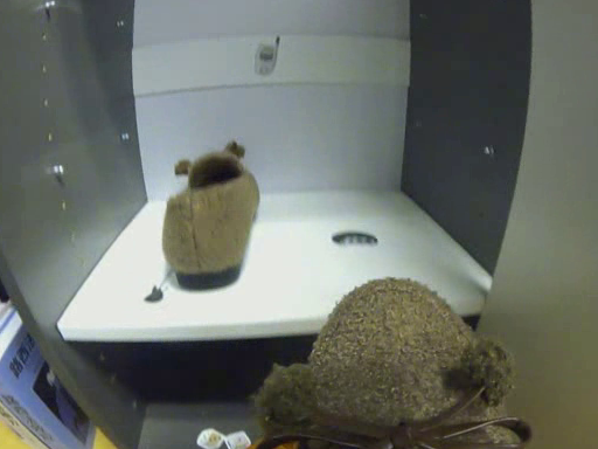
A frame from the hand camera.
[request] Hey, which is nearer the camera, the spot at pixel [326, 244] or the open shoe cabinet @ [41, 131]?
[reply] The open shoe cabinet @ [41, 131].
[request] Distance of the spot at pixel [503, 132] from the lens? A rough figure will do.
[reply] About 251 mm.
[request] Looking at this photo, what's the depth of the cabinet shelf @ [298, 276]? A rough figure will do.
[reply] About 297 mm.
